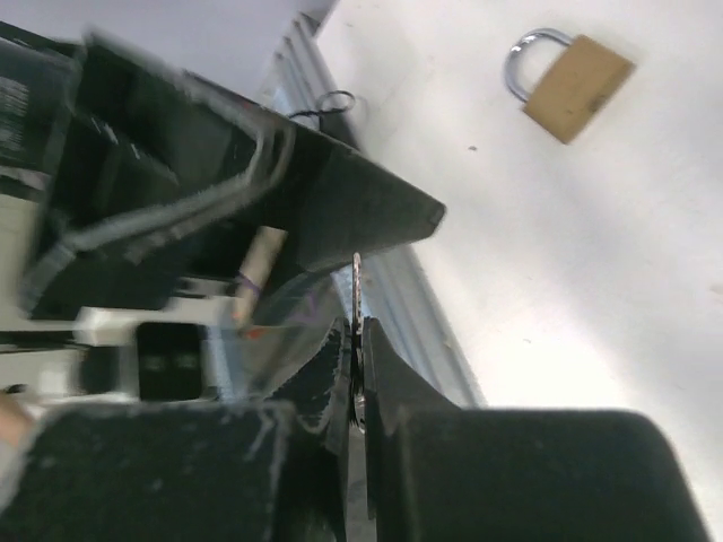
(1) Of the two, pixel (402, 286) and pixel (353, 125), which one is farther back? Answer in a sentence.
Solution: Pixel (353, 125) is deeper.
(2) Along the viewing direction, how far away is pixel (77, 17)? Answer in a sentence.
Solution: I'd estimate 0.582 metres.
(3) Could you estimate how far pixel (109, 300) is from the camera? Answer in a sentence.
Solution: Pixel (109, 300) sits about 0.167 metres away.
